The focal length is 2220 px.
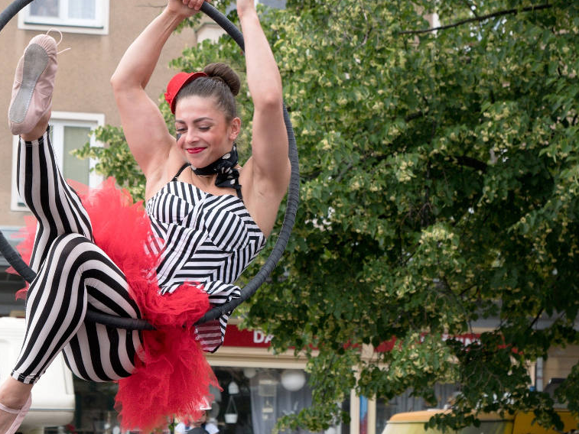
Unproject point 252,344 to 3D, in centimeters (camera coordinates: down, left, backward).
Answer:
(205, 60, -3567)

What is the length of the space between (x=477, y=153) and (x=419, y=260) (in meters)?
2.92

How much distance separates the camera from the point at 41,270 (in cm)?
863

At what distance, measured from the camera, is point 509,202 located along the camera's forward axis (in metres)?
22.2

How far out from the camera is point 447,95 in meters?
21.8

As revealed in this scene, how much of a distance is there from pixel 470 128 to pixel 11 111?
13455 millimetres

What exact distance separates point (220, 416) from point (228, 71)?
961 inches

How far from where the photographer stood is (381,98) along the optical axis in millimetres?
20787

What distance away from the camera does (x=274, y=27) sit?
22.1 meters

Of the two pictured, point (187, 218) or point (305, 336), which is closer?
point (187, 218)

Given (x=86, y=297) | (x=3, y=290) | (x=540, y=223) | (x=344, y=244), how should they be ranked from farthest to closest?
1. (x=3, y=290)
2. (x=344, y=244)
3. (x=540, y=223)
4. (x=86, y=297)

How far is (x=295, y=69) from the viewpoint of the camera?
20966 millimetres

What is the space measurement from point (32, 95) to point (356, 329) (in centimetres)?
1401

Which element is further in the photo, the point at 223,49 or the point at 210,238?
the point at 223,49

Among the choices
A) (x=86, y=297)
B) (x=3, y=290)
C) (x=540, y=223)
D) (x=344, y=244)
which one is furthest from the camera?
(x=3, y=290)

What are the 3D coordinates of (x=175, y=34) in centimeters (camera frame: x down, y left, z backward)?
(-271, 169, -3298)

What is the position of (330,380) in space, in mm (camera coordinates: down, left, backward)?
(1753, -433, -23732)

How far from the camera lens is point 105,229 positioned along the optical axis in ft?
30.3

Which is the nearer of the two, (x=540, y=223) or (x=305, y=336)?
(x=540, y=223)

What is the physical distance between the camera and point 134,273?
30.0 ft

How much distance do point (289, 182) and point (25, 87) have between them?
7.71 ft

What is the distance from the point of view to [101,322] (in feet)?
28.7

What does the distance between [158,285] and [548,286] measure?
43.8 ft
